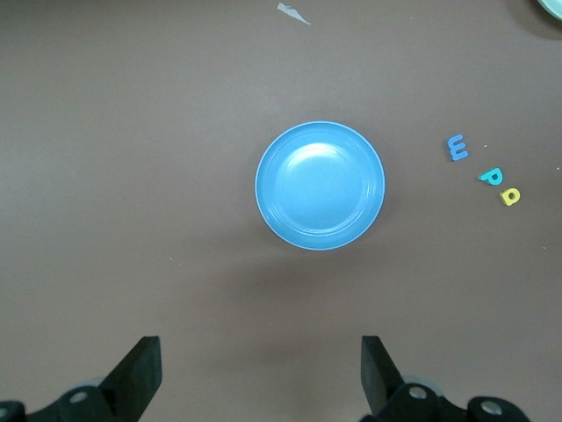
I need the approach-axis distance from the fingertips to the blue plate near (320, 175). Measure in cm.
38.0 centimeters
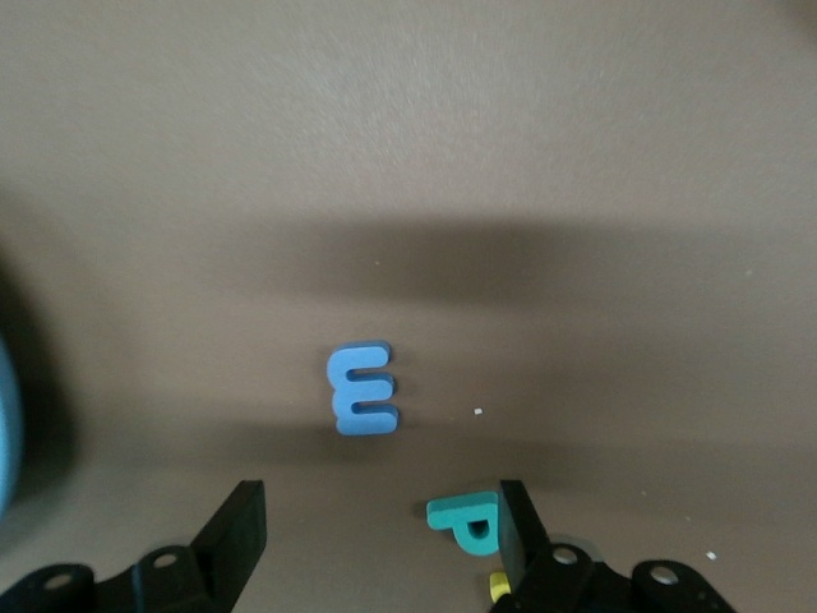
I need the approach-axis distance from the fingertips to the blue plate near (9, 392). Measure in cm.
1.5 centimeters
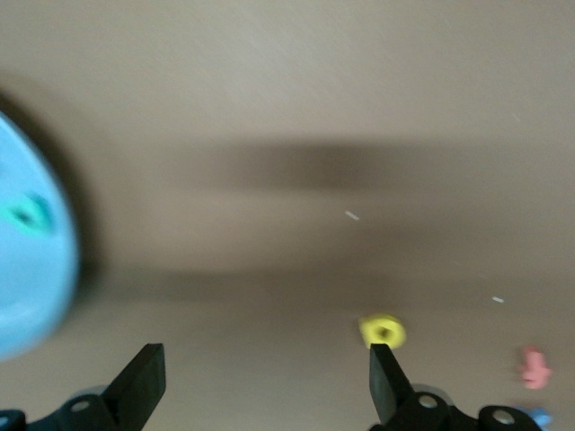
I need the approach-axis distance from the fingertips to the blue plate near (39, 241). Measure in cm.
6.8 centimeters
